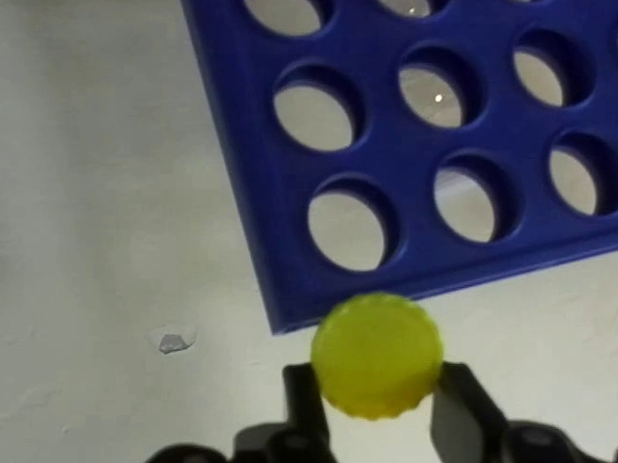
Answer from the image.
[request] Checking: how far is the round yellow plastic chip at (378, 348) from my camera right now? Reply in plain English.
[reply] The range from the camera to the round yellow plastic chip at (378, 348) is 16.5 cm.
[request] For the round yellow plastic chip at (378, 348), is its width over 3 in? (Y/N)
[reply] N
